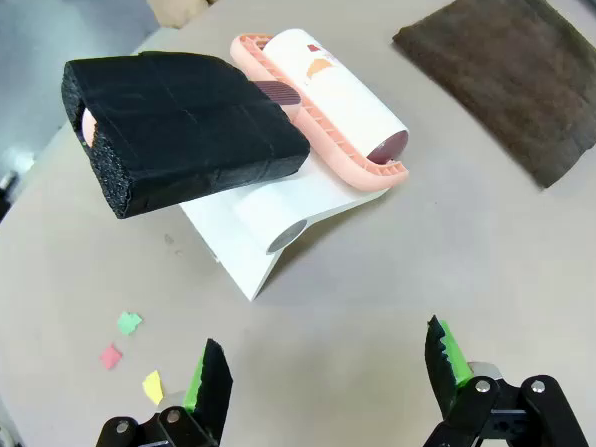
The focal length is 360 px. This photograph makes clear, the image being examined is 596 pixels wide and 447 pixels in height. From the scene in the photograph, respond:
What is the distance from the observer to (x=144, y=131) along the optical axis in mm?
111

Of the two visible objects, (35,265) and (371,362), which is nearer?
(371,362)

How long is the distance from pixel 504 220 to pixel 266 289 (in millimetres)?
172

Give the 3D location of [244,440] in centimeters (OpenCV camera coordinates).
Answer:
(-3.9, 15.4, 22.4)

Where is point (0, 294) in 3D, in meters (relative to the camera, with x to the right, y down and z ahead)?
(-0.317, 0.069, 0.287)

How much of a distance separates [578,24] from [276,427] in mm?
443

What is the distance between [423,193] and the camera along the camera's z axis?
0.771ft

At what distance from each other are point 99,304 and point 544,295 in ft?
1.115

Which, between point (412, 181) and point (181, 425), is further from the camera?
point (412, 181)

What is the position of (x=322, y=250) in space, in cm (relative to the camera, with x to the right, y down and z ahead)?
(1.6, 1.8, 23.9)

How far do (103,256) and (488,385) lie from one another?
0.283 metres

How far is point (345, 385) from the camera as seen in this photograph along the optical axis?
221mm

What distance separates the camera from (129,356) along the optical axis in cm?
25.0

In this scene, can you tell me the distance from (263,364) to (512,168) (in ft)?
0.736

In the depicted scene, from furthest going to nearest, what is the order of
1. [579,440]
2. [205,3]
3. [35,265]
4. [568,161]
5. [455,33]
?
[205,3], [35,265], [455,33], [568,161], [579,440]

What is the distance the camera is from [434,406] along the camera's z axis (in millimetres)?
208

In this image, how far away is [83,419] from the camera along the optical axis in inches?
9.76

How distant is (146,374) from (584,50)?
0.456m

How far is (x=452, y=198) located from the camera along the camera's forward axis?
9.09 inches

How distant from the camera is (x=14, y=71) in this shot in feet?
3.553

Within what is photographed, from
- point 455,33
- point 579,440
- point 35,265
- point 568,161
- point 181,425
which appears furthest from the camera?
point 35,265

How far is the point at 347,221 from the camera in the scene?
0.240 m

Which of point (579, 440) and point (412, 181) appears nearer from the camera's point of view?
point (579, 440)
